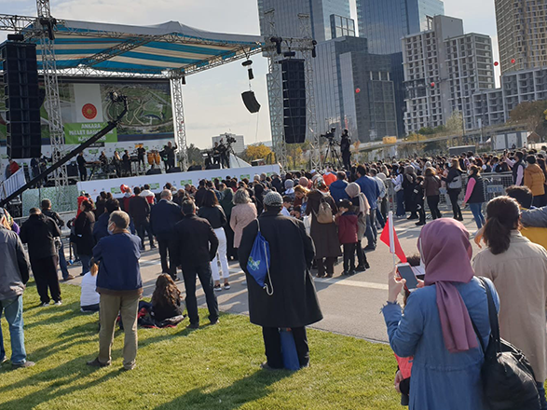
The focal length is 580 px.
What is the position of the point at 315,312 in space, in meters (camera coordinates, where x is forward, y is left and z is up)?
(5.58, -0.39, -1.02)

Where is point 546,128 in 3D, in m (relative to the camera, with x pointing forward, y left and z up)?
(80.20, -36.25, 10.23)

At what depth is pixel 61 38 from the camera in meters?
23.7

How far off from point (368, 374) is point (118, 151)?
101 feet

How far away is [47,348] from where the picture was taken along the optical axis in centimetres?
721

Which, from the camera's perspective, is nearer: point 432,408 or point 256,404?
point 432,408

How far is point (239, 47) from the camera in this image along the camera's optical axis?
2780 centimetres

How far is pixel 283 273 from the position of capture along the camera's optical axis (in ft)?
18.1

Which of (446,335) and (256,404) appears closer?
(446,335)

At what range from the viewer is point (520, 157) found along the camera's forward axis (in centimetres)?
1361

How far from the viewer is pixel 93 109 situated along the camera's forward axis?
33756 mm

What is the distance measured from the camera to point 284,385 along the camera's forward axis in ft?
17.7

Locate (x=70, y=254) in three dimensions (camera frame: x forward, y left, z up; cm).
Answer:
(1508, 534, -131)

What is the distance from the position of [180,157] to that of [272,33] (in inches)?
410

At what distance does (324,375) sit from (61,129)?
19681mm

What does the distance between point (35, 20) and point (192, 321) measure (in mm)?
17111

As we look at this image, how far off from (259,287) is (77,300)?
18.0 feet

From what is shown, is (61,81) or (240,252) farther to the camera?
(61,81)

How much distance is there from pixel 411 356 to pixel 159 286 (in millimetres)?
5400

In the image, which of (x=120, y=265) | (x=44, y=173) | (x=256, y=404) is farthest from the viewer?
(x=44, y=173)

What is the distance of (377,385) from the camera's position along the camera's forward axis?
5199 millimetres

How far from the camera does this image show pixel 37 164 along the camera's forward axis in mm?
24028

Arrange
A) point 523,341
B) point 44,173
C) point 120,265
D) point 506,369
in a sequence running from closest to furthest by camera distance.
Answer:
point 506,369
point 523,341
point 120,265
point 44,173
